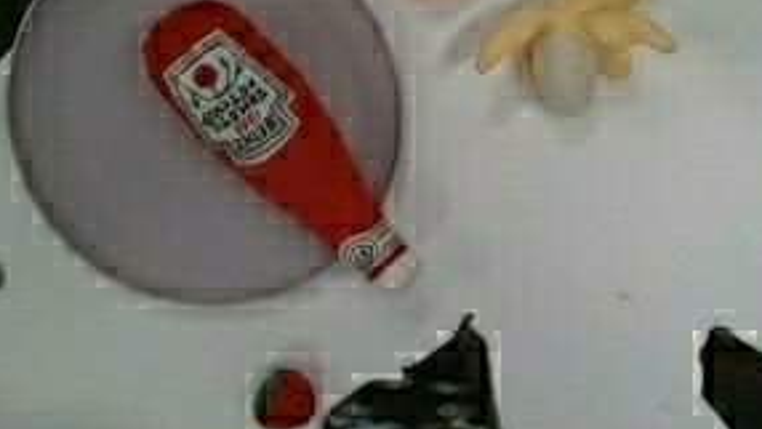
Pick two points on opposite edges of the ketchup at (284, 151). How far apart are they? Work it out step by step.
Physical span ≈ 6.1 cm
Endpoints: (251, 182), (326, 113)
Span in pixels = sqrt((326 - 251)^2 + (182 - 113)^2) = 102 px
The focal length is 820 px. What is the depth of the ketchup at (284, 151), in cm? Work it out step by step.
Distance = focal length * physical span / span in pixels = 820 * 6.1 / 102 = 49.0 cm
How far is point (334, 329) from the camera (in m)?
0.53
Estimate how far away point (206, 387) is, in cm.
53.1
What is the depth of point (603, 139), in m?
0.54
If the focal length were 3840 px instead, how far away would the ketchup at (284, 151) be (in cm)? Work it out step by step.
Distance = focal length * physical span / span in pixels = 3840 * 6.1 / 102 = 229.6 cm
